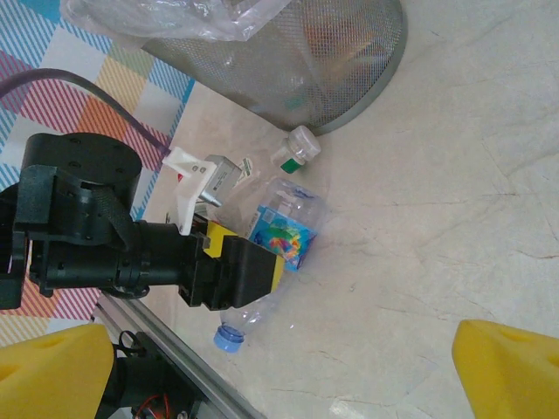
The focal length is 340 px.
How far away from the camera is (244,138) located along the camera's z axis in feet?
1.789

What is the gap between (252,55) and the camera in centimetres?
31.0

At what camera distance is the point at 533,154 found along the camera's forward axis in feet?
0.883

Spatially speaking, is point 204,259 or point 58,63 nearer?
point 204,259

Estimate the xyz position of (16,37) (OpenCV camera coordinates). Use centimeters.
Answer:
(-43.5, -29.0, 57.1)

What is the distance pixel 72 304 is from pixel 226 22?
67.2cm

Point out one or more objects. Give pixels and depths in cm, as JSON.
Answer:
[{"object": "blue-capped bottle", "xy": [238, 327], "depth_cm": 39.8}]

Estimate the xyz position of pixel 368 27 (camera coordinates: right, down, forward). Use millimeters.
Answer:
(92, -183, 339)

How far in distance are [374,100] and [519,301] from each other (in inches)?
9.81

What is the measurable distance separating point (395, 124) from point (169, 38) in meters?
0.236

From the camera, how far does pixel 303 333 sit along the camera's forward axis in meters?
0.362

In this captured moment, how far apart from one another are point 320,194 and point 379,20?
0.191 meters

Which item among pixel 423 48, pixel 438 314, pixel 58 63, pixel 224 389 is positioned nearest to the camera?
pixel 438 314

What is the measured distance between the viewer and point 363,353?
313mm

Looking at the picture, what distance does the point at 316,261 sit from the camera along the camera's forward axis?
37.9cm

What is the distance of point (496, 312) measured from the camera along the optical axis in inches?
10.01

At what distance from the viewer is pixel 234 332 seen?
39.3cm

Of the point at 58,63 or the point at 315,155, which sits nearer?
the point at 315,155
